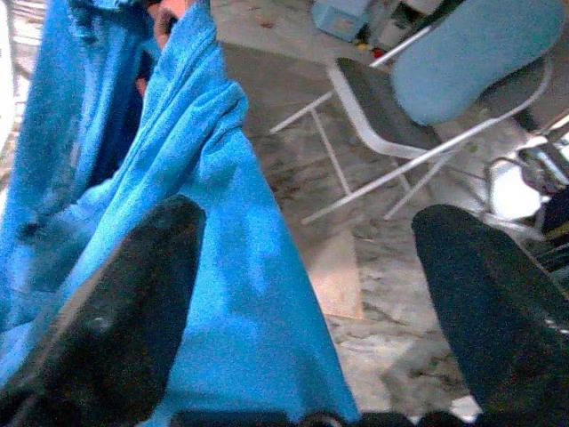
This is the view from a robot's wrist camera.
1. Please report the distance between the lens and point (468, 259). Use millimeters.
Estimated at 76 millimeters.
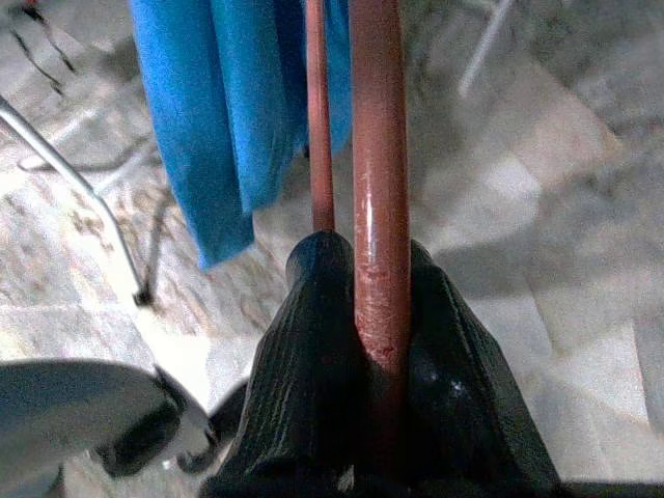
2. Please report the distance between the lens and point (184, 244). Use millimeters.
Estimated at 918 millimeters.
